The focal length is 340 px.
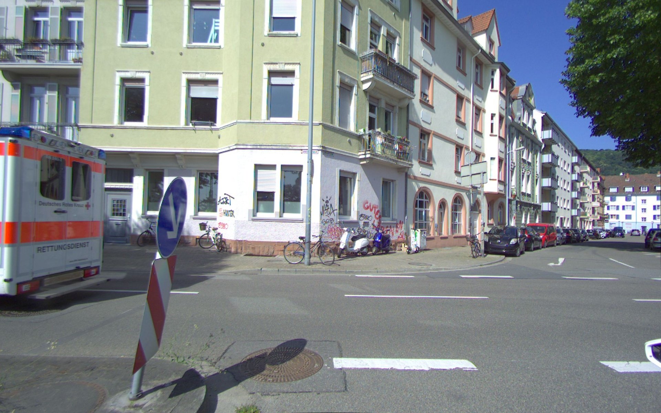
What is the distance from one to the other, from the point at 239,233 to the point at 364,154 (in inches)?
243

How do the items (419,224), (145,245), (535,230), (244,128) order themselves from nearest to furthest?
(145,245) < (244,128) < (419,224) < (535,230)

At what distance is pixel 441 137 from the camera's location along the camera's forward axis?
2142 centimetres

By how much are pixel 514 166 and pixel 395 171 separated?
21592mm

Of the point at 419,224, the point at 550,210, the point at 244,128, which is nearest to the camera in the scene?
the point at 244,128

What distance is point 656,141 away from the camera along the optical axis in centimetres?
2383

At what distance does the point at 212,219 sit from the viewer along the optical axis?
1534 centimetres

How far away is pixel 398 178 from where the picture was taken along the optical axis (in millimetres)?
17680

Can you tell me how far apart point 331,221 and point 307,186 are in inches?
127

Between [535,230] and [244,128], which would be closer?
[244,128]

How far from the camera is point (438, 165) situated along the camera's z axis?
69.3 ft

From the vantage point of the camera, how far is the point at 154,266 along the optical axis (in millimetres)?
6070

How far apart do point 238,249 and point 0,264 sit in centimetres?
839

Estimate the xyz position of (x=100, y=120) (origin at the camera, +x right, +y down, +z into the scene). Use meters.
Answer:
(-10.02, -3.67, 14.60)

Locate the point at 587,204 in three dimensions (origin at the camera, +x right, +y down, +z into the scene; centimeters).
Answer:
(5714, -103, 7627)

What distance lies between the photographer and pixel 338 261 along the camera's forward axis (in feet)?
37.9

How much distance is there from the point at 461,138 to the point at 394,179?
30.5 ft

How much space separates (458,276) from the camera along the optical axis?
9566mm

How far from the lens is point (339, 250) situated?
1329cm

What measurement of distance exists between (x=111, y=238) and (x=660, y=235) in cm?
3124

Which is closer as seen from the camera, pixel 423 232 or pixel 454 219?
pixel 423 232

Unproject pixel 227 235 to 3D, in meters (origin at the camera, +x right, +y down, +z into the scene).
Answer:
(-4.28, 1.03, 13.71)

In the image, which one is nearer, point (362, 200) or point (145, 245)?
point (145, 245)
